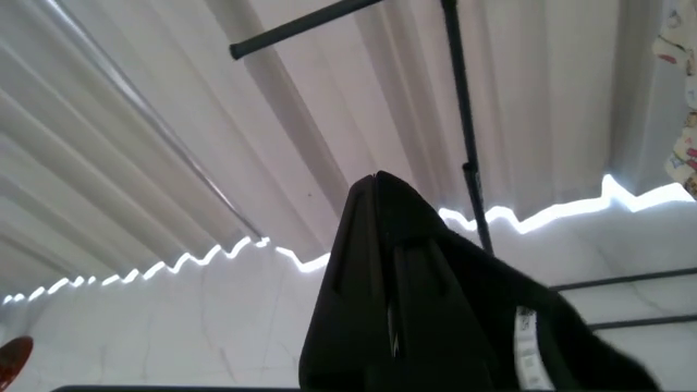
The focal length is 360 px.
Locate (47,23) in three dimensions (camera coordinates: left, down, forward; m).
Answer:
(0.901, -0.539, 1.056)

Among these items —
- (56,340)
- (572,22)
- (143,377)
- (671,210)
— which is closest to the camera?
(572,22)

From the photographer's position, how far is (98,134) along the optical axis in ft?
4.452

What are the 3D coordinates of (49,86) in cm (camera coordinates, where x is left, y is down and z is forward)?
(102.6, -39.7, 121.1)

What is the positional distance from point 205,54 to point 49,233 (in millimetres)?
1475

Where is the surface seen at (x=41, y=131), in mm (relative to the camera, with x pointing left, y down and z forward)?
(1170, -268, 1347)

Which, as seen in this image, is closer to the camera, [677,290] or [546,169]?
[677,290]

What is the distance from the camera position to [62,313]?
2.039 meters

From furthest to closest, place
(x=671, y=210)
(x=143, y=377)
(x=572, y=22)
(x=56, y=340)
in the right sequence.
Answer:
(x=56, y=340)
(x=143, y=377)
(x=671, y=210)
(x=572, y=22)

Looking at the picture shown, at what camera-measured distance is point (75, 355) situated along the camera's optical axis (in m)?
1.803

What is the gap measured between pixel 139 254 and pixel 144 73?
119.1cm

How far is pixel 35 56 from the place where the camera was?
1.133m

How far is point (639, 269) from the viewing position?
111.2 centimetres

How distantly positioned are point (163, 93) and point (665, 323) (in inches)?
67.28

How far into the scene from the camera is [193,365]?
1.522m

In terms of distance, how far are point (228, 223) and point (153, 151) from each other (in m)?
0.499

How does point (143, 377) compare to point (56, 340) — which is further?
point (56, 340)

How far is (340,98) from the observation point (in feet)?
3.765

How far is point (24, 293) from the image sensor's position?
7.624 ft

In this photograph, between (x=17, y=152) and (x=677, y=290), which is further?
(x=17, y=152)

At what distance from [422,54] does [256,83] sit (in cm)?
51.8

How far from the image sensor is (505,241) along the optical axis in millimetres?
1337

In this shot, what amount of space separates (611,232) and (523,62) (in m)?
0.681
